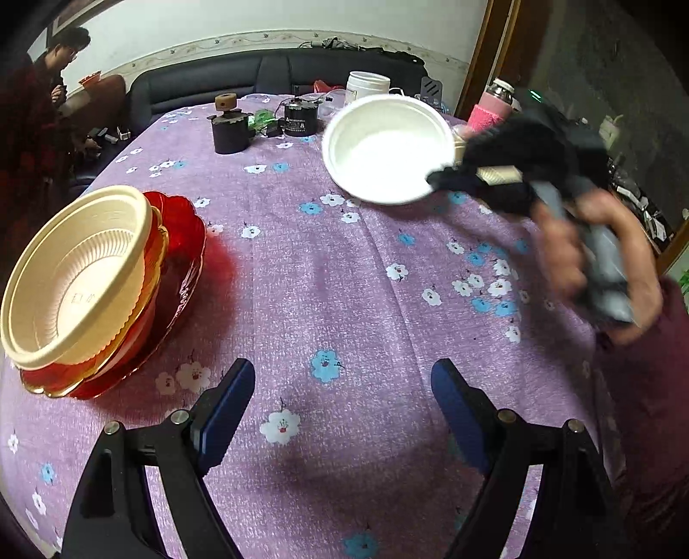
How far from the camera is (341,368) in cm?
18.3

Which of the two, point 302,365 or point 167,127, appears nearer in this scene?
point 302,365

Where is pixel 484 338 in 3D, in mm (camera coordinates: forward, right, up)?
(212, 128, -44)

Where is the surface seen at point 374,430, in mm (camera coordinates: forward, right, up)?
(158, 21, -94)

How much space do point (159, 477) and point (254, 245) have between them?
214 millimetres

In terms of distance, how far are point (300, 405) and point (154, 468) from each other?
0.12 metres

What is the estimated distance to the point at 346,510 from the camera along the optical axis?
12.3 cm

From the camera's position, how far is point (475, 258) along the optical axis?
0.27 m

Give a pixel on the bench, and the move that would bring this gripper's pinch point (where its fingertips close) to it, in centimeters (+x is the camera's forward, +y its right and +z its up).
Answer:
[345,280], offset (9.9, 0.2, 4.3)

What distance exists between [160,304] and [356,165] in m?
0.26

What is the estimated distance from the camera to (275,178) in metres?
0.31

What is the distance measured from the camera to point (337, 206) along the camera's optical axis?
0.29 metres

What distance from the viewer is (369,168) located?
0.943ft

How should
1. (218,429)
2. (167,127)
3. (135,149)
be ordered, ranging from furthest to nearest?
(167,127) → (135,149) → (218,429)

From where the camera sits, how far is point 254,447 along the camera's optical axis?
14.0 centimetres

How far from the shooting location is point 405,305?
8.74 inches

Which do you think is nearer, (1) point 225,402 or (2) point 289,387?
(1) point 225,402

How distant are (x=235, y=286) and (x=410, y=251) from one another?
0.17 meters
